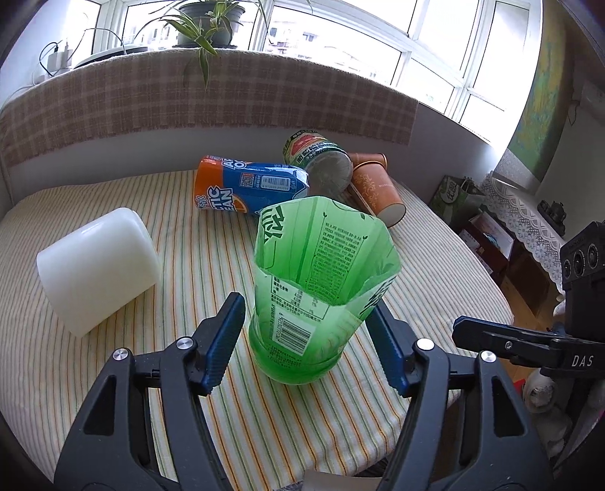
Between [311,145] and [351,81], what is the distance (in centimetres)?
20.0

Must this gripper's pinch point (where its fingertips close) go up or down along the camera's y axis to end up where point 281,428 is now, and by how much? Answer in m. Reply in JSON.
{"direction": "down", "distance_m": 0.095}

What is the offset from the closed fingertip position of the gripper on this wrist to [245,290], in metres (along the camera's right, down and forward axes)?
(-0.051, 0.010, 0.070)

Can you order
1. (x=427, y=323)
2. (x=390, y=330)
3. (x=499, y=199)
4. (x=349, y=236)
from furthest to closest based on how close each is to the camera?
(x=499, y=199) > (x=427, y=323) > (x=349, y=236) > (x=390, y=330)

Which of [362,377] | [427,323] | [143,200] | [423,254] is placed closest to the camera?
[362,377]

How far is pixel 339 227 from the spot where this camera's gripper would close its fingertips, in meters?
0.048

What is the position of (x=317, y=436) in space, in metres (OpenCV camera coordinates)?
(0.010, 0.138, 0.119)

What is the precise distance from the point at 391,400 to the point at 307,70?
0.458m

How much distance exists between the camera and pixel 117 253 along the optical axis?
0.123 metres

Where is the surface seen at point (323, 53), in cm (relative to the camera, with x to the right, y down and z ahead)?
(10.7, -98.3, 94.0)

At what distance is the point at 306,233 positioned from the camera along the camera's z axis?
0.114 meters

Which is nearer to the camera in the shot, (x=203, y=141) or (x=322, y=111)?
(x=203, y=141)

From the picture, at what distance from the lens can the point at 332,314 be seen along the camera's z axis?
0.265 ft

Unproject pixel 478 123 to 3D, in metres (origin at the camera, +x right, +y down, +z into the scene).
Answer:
(1.478, -0.976, 1.361)

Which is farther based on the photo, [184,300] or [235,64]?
[235,64]

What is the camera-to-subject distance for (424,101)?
134.1 cm

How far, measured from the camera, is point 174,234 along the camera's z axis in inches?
8.92

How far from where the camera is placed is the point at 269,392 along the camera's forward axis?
14.0cm

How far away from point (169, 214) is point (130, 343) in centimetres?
16.2

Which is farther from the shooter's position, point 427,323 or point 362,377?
point 427,323

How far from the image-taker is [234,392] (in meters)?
0.134

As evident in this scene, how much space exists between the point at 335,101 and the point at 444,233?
1.042ft

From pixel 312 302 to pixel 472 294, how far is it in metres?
0.314

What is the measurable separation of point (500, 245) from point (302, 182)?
2.772 feet

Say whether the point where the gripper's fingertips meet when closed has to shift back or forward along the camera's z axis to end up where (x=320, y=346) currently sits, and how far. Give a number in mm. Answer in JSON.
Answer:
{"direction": "back", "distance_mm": 34}

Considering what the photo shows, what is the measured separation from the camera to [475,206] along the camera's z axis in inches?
27.79

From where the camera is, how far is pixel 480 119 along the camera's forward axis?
1330 millimetres
